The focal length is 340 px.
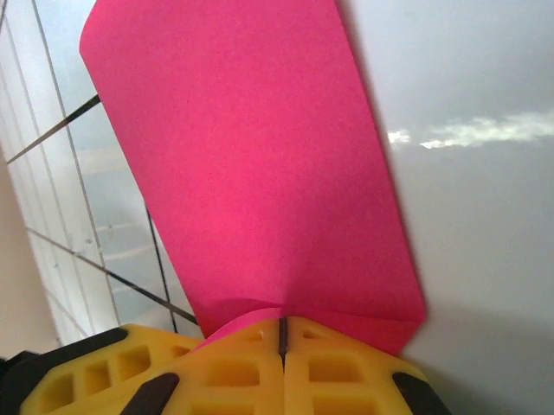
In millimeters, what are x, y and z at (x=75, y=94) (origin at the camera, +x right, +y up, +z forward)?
(-111, 64, 186)

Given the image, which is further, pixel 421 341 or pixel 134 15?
pixel 134 15

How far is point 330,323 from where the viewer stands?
0.271ft

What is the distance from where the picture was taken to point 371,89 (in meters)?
0.061

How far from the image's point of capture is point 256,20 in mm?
74

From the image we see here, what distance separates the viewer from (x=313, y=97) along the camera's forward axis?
69mm

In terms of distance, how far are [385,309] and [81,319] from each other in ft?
1.233

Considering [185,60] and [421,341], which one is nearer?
[421,341]

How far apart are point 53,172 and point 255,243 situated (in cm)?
25.9

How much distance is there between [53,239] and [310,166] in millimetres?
385

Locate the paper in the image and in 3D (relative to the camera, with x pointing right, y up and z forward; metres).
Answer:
[251,173], at (-0.007, 0.010, 0.089)

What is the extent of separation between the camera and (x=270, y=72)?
0.075m

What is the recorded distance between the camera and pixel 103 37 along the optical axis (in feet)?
0.409

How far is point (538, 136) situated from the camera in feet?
0.148

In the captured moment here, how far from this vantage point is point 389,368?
0.064 m

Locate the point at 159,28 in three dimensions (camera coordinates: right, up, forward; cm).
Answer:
(-3.5, 5.5, 10.1)

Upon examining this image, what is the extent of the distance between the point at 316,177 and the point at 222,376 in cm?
4.7

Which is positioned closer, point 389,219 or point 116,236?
point 389,219
